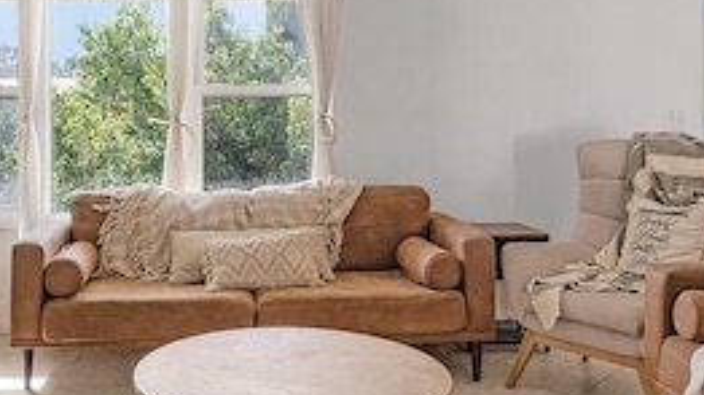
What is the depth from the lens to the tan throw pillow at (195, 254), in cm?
343.3
